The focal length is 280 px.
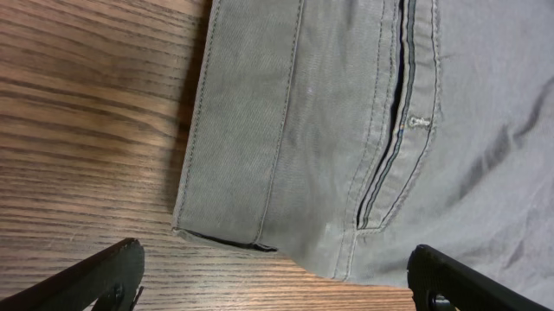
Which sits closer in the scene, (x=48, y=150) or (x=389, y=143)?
(x=48, y=150)

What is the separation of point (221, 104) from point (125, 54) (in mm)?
47

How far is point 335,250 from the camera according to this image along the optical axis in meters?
0.166

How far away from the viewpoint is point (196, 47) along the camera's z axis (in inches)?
5.24

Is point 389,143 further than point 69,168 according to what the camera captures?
Yes

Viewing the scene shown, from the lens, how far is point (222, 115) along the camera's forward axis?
0.128 meters

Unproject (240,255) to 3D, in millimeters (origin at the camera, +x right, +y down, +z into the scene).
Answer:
(-22, 56, 159)

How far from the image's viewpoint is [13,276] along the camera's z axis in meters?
0.123

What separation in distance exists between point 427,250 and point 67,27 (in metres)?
0.159

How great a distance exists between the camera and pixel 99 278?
0.239 ft

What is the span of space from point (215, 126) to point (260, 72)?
1.30 inches

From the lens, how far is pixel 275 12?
0.430 ft

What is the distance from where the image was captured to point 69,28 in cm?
11.5

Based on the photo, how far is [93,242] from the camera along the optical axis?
0.131 metres

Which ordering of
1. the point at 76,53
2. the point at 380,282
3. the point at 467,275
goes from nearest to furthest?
1. the point at 467,275
2. the point at 76,53
3. the point at 380,282

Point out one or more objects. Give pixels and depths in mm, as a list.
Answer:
- waistband [247, 130]: 133 mm

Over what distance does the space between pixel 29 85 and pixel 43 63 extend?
0.011m

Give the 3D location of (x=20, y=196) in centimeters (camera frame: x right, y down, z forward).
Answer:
(-11.0, 1.7, 11.8)
